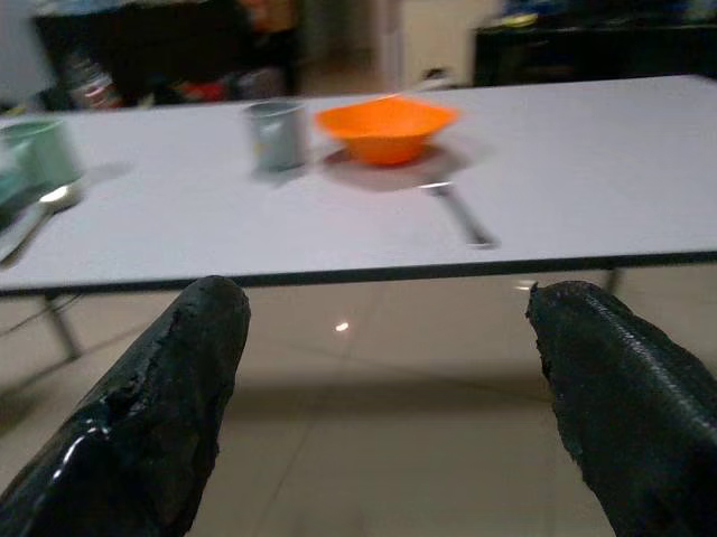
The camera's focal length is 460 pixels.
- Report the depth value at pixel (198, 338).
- Maybe 8 cm.
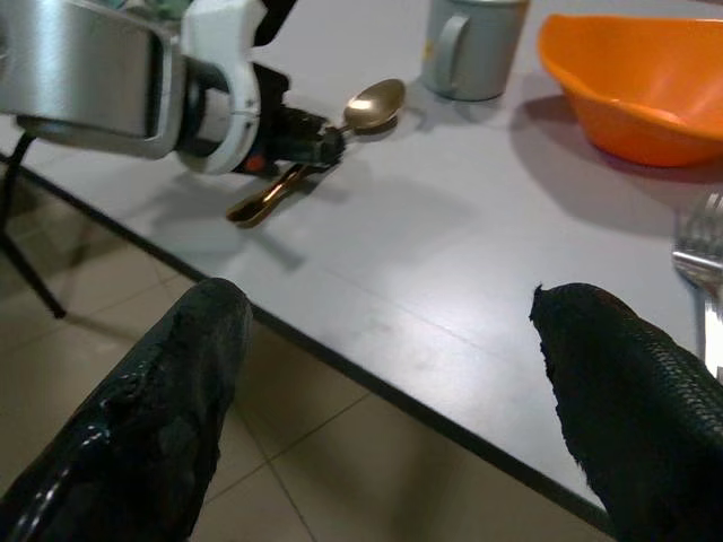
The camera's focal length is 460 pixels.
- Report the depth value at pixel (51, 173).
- Maybe 31 cm.
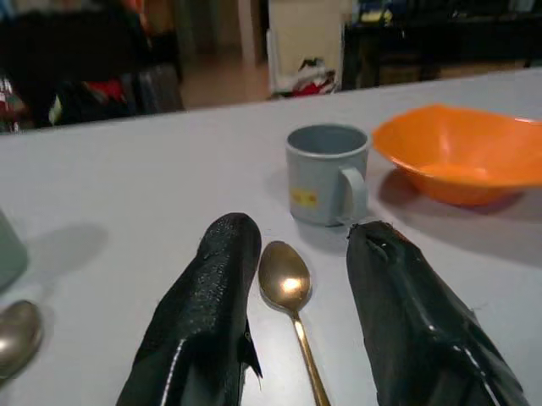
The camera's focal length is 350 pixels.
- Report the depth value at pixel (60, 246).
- Maybe 35 cm.
